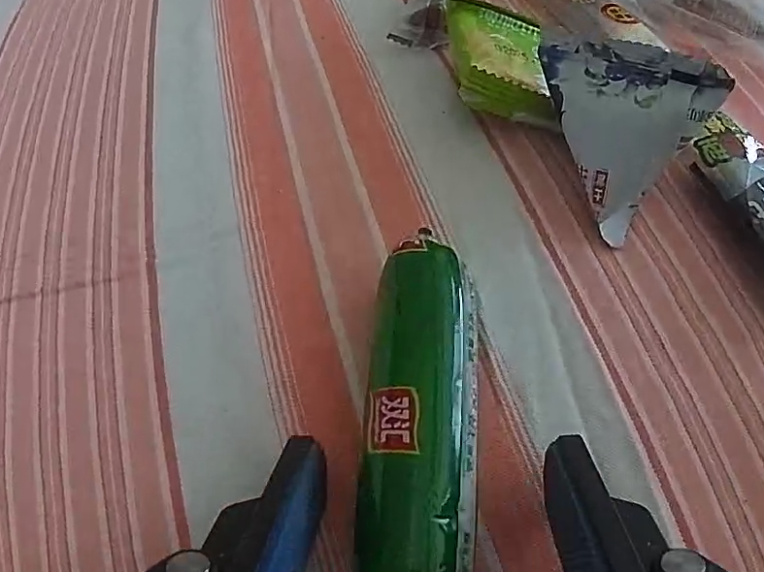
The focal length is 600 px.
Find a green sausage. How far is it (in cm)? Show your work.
Location: (419, 457)
Edge pixels: (360, 465), (477, 471)
Size in pixels = √((477 − 360)² + (471 − 465)²) = 117 px
True size ≈ 2.3 cm
Depth = focal length × true size / size in pixels = 600 × 2.3 / 117 = 11.8 cm
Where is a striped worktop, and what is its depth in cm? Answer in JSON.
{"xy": [83, 117], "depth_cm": 18.5}
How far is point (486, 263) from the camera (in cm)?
16.2
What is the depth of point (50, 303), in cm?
14.3
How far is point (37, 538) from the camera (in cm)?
10.9
